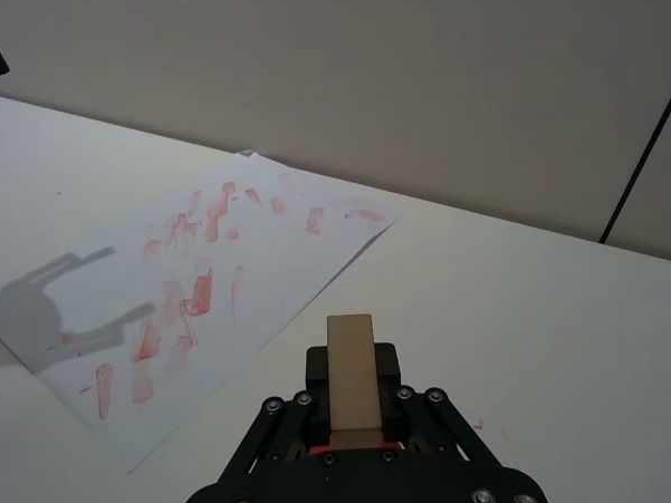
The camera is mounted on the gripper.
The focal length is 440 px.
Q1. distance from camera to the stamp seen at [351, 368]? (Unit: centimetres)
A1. 15.5 cm

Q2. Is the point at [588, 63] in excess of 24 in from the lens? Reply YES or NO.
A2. NO

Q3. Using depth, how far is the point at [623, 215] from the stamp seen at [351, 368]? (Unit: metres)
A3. 0.343 m

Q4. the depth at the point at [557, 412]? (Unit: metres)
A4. 0.278 m

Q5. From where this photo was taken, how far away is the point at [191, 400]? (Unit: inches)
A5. 11.3 in

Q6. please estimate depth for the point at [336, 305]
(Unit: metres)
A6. 0.353 m

